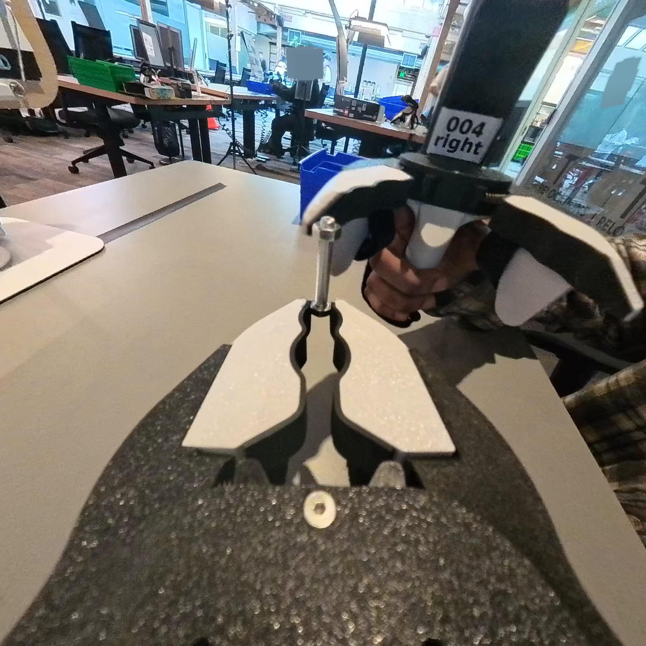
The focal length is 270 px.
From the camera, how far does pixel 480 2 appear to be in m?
0.135

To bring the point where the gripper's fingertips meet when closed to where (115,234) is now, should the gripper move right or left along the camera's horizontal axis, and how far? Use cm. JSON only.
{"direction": "left", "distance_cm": 29.6}

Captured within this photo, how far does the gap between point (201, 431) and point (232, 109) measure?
344.3 centimetres

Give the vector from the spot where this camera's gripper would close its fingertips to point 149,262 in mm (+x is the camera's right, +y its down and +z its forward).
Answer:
(-224, -69, 207)

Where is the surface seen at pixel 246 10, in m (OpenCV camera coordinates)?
(-1.390, -5.674, 4.922)

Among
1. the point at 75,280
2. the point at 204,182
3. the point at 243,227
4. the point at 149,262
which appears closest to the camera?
the point at 75,280

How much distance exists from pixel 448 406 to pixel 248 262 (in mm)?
364

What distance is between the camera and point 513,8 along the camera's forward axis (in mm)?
133

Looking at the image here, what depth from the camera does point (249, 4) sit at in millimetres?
4852

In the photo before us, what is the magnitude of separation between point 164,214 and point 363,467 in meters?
0.529

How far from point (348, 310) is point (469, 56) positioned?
164 millimetres

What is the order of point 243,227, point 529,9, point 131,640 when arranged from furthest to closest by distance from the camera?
point 243,227, point 529,9, point 131,640

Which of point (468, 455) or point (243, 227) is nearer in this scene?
point (468, 455)

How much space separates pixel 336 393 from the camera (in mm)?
78

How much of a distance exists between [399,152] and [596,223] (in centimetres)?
227.7

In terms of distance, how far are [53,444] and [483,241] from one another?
1.015ft

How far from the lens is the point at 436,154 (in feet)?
0.647

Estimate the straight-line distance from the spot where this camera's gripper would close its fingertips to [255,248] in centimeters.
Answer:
32.0

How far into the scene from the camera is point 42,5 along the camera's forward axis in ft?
12.862

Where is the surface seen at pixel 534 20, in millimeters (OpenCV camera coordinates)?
(104, -149, 133)

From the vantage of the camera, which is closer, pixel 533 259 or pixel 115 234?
pixel 533 259

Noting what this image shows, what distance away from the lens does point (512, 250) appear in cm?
15.4

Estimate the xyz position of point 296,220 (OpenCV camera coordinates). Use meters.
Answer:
(-0.054, -0.206, 0.544)

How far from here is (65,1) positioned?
4095mm

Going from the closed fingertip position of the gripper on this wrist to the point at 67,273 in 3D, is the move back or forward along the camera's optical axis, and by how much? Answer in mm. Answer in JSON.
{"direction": "forward", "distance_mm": 165}

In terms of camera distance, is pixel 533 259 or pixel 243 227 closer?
pixel 533 259

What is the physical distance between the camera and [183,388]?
7.7cm
